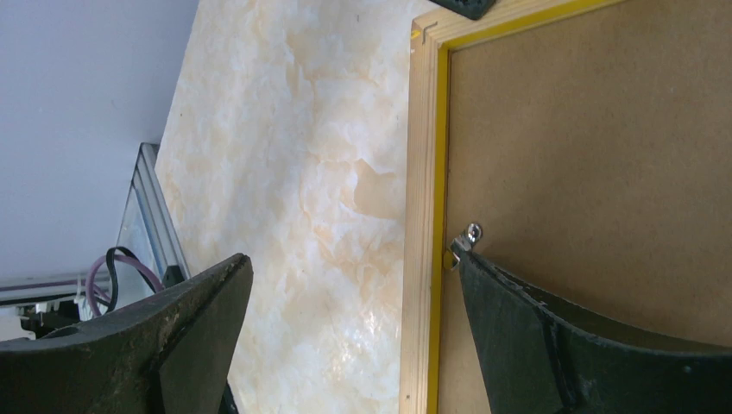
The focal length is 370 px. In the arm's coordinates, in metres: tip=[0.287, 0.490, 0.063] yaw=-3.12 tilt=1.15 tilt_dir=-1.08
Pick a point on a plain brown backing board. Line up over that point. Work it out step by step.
Plain brown backing board: pixel (590, 116)
Where the gripper would land: (408, 258)
Offset right in the image ≈ 0.077 m
Offset up in the image ≈ 0.049 m
Image right, in the arm's axes = (cos(yaw), sin(yaw)) = (cos(-3.12), sin(-3.12)) = (-1.000, -0.022)
Image up, in the arm's axes = (-sin(yaw), cos(yaw)) = (0.022, -1.000)
Move = offset right × image right + offset up × image up = 0.077 × (-1.000, -0.022) + 0.049 × (0.022, -1.000) = (-0.076, -0.051) m
New position = tip + move = (0.287, 0.490) + (-0.076, -0.051) = (0.211, 0.439) m
Distance to move = √((-0.076)² + (-0.051)²) = 0.092 m
Already lined up (within 0.02 m)? 0.092 ≥ 0.02, so no
